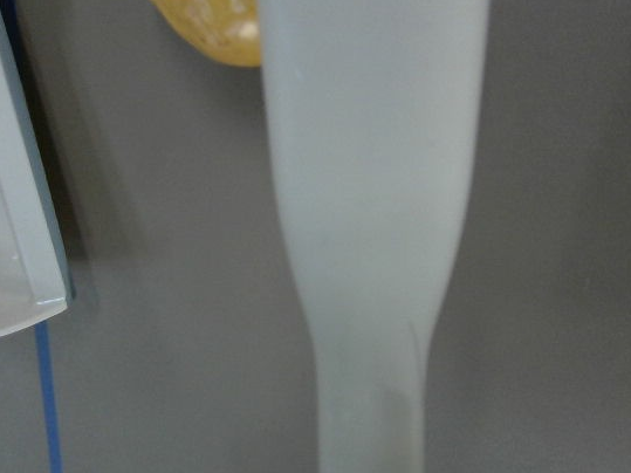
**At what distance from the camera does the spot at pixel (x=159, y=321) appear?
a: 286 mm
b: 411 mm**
a

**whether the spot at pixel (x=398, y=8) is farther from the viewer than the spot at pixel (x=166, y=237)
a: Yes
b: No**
b

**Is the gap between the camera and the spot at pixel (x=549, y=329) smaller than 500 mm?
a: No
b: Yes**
b

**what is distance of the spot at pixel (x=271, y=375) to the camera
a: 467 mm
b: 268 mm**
b

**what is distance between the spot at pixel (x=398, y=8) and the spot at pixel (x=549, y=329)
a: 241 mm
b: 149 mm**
b

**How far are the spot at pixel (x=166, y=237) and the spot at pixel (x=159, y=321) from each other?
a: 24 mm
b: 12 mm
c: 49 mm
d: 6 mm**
c

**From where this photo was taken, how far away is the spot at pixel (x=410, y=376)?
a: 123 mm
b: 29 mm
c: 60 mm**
a

